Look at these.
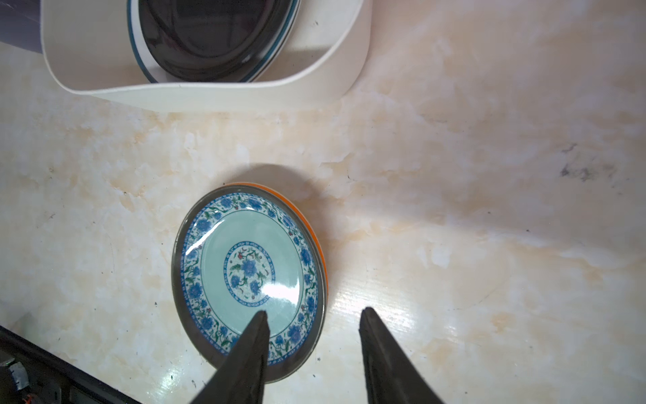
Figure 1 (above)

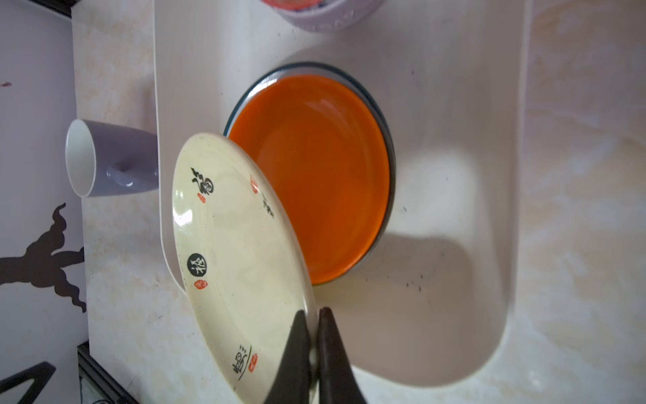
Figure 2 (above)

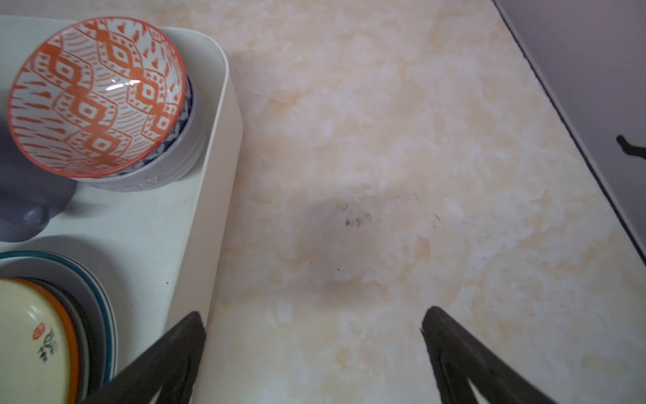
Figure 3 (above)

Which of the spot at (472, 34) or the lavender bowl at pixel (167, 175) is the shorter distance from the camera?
The lavender bowl at pixel (167, 175).
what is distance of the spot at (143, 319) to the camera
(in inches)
Close to 7.3 inches.
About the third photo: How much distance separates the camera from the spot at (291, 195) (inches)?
About 8.9 inches from the camera.
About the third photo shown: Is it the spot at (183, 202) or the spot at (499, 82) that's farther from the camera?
The more distant is the spot at (499, 82).
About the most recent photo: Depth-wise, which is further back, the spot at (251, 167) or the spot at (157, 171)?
The spot at (251, 167) is deeper.
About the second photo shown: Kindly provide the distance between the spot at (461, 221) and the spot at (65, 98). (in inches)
My estimate is 30.6 inches.
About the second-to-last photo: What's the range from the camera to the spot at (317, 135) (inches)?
The depth is 7.0 inches.
